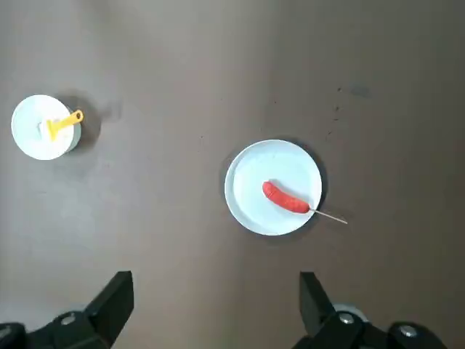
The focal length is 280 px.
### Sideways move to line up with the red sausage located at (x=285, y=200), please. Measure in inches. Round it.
4 in right.

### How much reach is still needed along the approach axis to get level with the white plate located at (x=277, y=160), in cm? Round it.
39 cm.

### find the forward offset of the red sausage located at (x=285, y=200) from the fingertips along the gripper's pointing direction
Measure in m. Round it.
0.37 m.

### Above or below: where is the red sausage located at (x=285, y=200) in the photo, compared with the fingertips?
Above.

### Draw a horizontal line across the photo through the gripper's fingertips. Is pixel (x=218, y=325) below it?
Yes.

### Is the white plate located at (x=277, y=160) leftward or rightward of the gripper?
Right.

